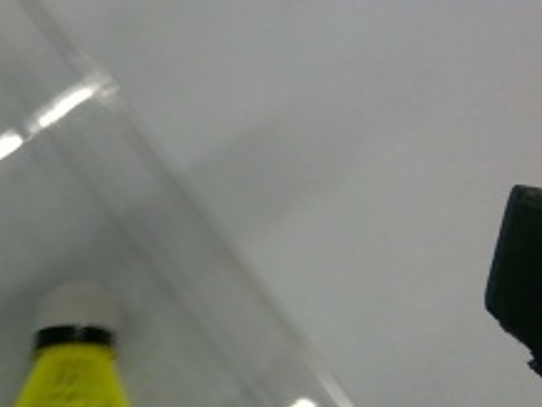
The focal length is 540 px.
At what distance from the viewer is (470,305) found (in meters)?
0.23

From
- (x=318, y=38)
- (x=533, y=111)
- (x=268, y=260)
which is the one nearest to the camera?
(x=268, y=260)

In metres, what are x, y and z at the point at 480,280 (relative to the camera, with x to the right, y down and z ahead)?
(0.081, 0.030, 0.235)

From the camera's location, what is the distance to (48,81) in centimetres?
19.6

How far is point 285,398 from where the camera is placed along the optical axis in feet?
0.67

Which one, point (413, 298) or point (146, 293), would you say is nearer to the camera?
point (146, 293)

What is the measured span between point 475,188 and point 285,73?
3.59 inches

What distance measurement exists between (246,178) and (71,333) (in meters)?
0.09

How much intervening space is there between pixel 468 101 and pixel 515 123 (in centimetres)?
2.3

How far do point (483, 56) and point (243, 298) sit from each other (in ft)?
0.50

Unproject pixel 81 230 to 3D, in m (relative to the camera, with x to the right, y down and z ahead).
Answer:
(-0.069, 0.010, 0.190)

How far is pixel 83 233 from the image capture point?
0.624 feet

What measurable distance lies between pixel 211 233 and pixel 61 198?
2.26 inches

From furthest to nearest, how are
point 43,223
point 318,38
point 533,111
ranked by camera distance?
1. point 533,111
2. point 318,38
3. point 43,223

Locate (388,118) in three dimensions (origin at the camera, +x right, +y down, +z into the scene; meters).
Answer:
(0.047, -0.035, 0.235)

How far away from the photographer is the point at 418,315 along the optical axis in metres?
0.22

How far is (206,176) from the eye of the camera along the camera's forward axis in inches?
8.19

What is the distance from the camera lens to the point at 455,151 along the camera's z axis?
24.2 centimetres

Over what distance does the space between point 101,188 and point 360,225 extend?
0.335 feet

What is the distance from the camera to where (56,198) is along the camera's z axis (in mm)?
189

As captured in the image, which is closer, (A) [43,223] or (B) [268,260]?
(A) [43,223]

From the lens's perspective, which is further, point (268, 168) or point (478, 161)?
point (478, 161)

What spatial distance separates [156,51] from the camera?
211mm
